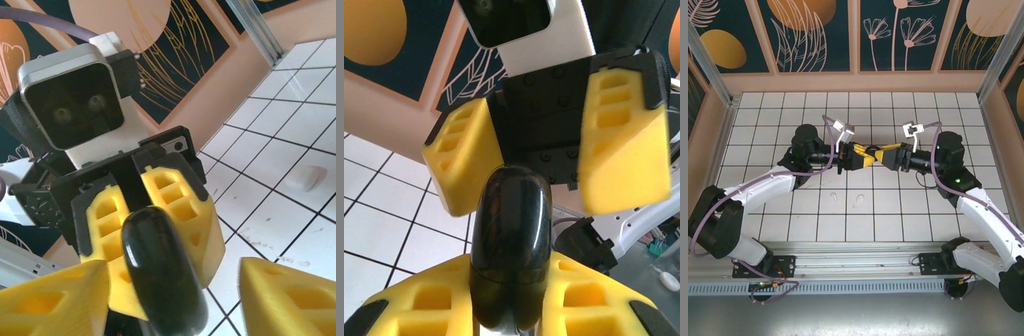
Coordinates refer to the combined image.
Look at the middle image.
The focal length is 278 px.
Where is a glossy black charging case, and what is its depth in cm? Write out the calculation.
Pixel: (510, 245)
Opposite edges: (472, 244), (550, 251)
Size in the image = √((550 - 472)² + (251 - 244)²) = 78 px
True size ≈ 1.9 cm
Depth = focal length × true size / size in the image = 278 × 1.9 / 78 = 6.8 cm
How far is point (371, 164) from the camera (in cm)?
55.2
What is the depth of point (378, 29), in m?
0.569
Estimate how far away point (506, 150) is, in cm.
16.2
